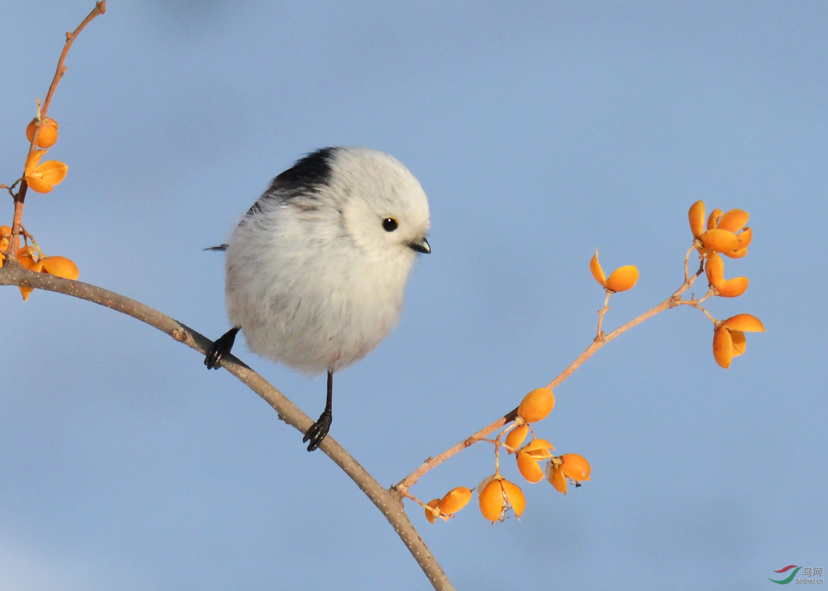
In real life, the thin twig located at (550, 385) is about 98 mm long.
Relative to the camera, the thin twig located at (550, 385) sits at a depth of 277 mm.
